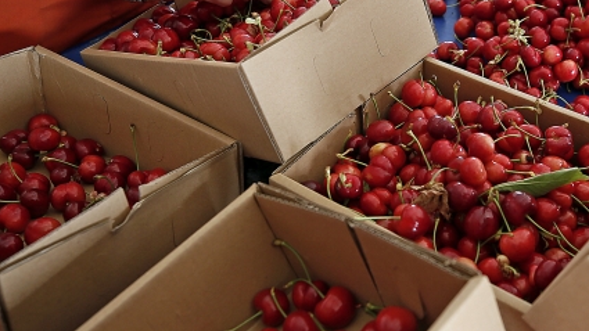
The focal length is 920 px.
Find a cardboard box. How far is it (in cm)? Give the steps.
Pixel: (295, 64)
Endpoints: (129, 86), (431, 20)
Size in the image = √((431 - 129)² + (86 - 20)²) = 309 px
True size ≈ 26.0 cm
Depth = focal length × true size / size in the image = 920 × 26.0 / 309 = 77.4 cm
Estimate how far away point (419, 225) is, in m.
0.708
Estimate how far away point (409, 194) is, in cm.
73.7
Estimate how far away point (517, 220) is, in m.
0.707
